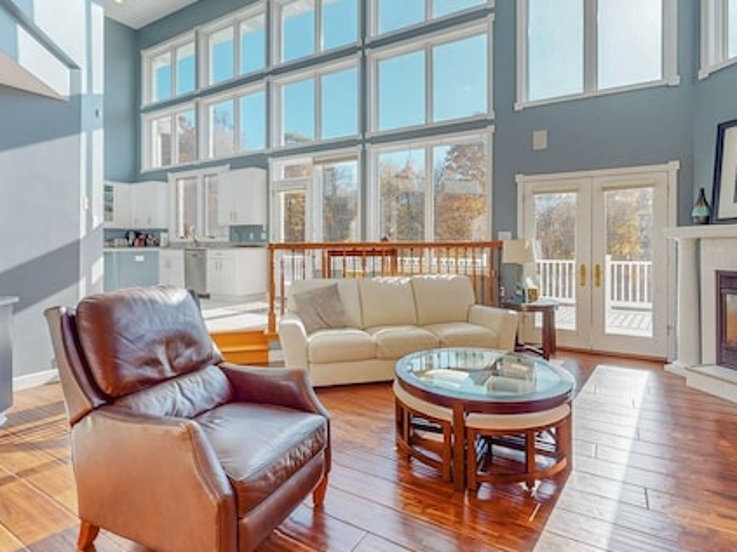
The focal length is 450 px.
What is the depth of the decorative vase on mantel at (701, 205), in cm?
421.9
